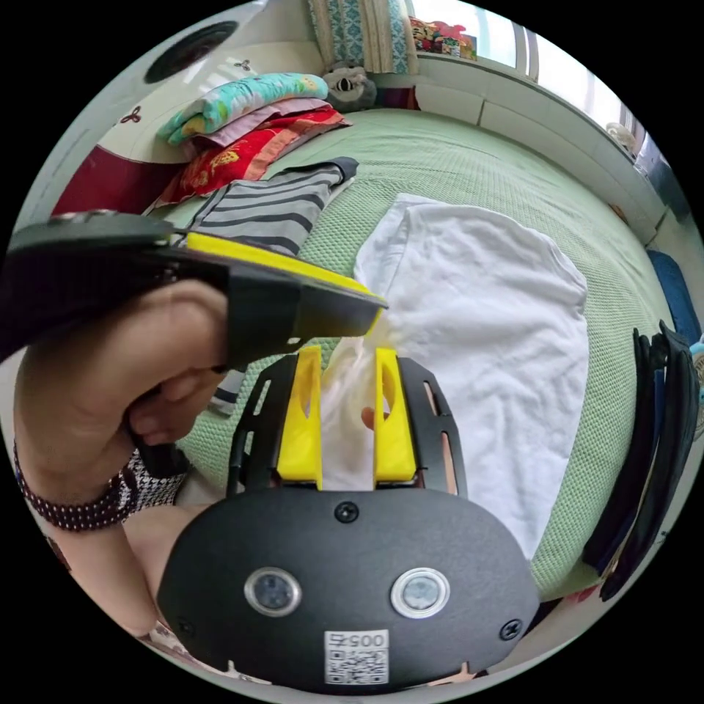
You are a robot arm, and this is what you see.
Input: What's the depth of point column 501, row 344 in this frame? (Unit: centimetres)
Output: Roughly 18.7 centimetres
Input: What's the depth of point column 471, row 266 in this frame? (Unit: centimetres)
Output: Roughly 20.1 centimetres
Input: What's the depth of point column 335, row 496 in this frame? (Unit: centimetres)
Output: Roughly 4.8 centimetres
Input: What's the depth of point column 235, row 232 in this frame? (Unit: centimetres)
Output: Roughly 22.2 centimetres
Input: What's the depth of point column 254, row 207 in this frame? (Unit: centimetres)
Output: Roughly 23.5 centimetres
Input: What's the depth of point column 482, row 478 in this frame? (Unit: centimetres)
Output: Roughly 15.0 centimetres
